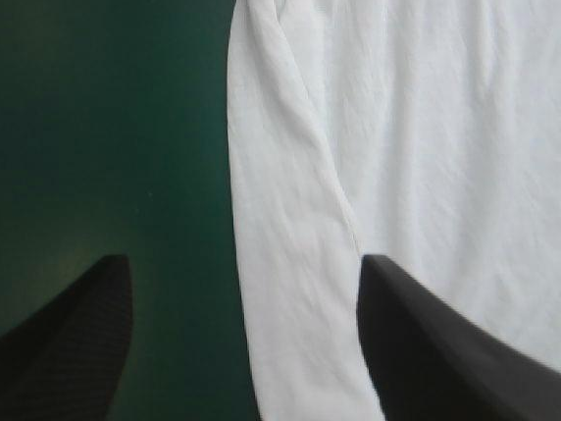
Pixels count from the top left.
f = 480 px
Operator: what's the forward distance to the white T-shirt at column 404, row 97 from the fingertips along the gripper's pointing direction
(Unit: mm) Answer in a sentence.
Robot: To be level with the white T-shirt at column 404, row 97, the gripper must still advance 208 mm.
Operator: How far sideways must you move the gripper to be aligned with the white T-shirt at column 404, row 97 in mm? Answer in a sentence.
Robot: Compared with the fingertips, the white T-shirt at column 404, row 97 sits off to the side by 105 mm right.
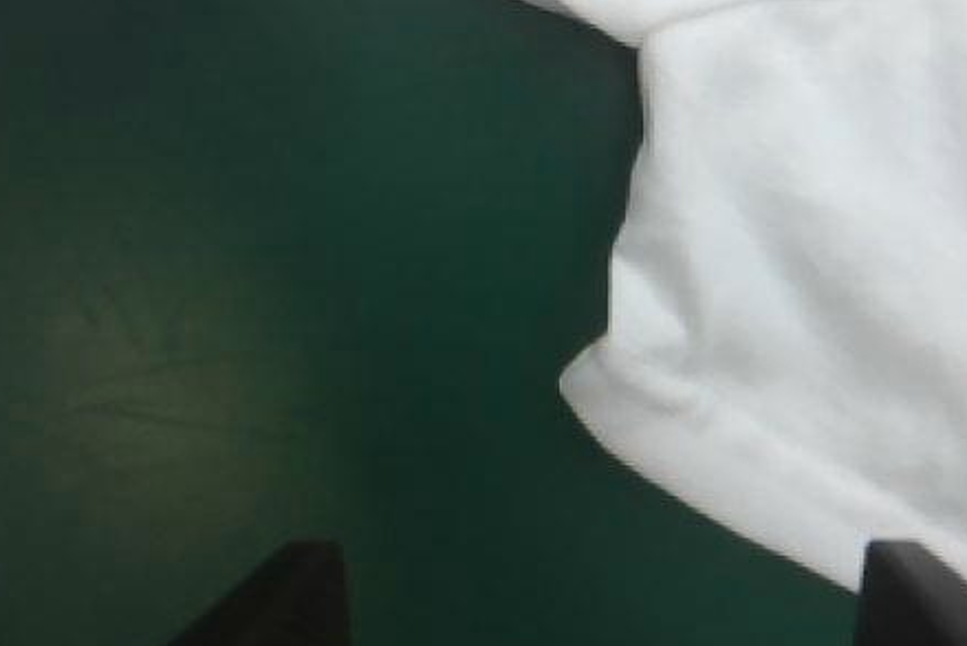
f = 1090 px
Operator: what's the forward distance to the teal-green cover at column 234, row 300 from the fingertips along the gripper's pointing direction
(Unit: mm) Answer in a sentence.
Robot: To be level with the teal-green cover at column 234, row 300, the gripper must still advance 88 mm.
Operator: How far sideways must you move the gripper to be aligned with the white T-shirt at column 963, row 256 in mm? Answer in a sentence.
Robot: Compared with the fingertips, the white T-shirt at column 963, row 256 sits off to the side by 65 mm right.
